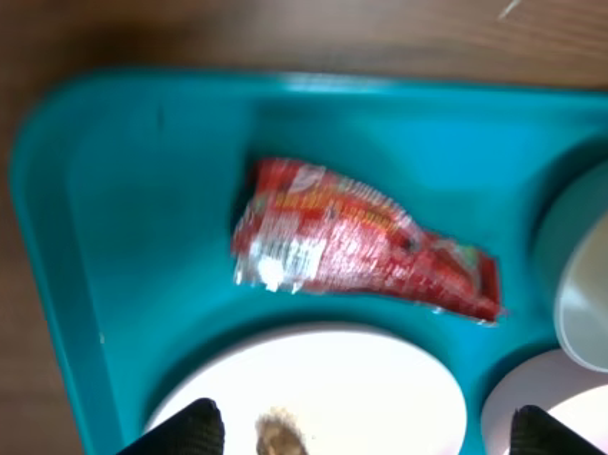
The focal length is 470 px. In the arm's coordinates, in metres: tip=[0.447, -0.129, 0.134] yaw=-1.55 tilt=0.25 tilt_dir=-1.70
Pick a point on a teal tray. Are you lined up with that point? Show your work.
Teal tray: pixel (136, 148)
Going straight down, the gripper lands at: (298, 208)
Offset right in the image ≈ -0.063 m
Offset up in the image ≈ 0.024 m
Image right, in the arm's axes = (cos(yaw), sin(yaw)) = (cos(-1.55), sin(-1.55)) = (0.021, -1.000)
Image up, in the arm's axes = (-sin(yaw), cos(yaw)) = (1.000, 0.021)
Move = offset right × image right + offset up × image up = -0.063 × (0.021, -1.000) + 0.024 × (1.000, 0.021) = (0.023, 0.064) m
Goal = tip + move = (0.447, -0.129) + (0.023, 0.064) = (0.470, -0.065) m
Distance to move = √(0.023² + 0.064²) = 0.068 m
Lined up (within 0.02 m)? 0.068 ≥ 0.02, so no
